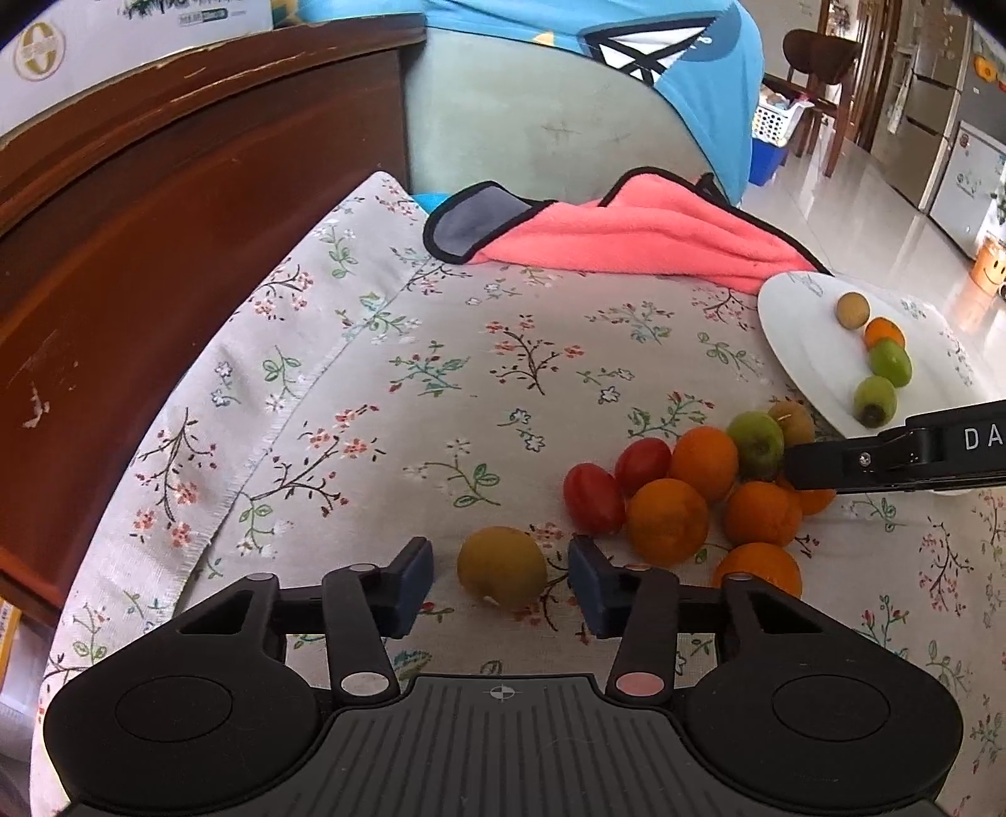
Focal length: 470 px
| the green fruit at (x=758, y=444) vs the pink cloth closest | green fruit |
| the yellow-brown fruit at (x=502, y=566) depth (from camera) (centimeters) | 14.7 |
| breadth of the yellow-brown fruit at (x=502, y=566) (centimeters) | 3.1 |
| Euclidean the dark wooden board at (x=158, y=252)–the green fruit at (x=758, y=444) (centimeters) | 27.6 |
